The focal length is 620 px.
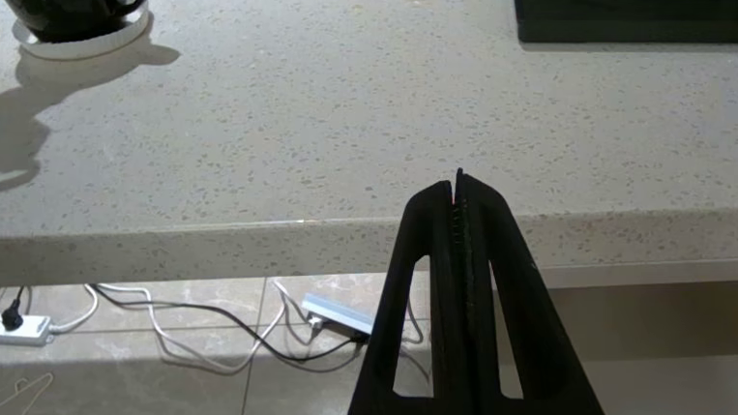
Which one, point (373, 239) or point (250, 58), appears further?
point (250, 58)

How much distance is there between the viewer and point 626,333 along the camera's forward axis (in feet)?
2.360

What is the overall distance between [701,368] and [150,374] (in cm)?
97.1

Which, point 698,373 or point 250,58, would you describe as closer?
point 250,58

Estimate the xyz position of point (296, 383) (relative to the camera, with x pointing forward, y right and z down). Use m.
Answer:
(1.155, -0.136, 0.329)

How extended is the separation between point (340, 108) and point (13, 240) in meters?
0.191

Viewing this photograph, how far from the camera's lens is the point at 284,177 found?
1.111ft

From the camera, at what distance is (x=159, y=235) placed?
301 millimetres

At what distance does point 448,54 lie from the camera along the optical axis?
0.428 m

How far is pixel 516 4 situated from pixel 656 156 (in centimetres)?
18.6

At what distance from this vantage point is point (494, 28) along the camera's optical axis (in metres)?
0.452

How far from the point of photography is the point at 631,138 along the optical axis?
0.342 m

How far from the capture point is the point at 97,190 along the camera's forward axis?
34.0 cm

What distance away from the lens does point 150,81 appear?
1.408 ft

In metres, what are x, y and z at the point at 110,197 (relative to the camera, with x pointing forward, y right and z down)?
(0.335, -0.137, -0.005)

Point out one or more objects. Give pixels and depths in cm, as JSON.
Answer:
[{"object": "counter", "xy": [401, 125], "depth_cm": 36.8}]

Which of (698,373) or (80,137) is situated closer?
(80,137)

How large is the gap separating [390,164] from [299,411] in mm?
890
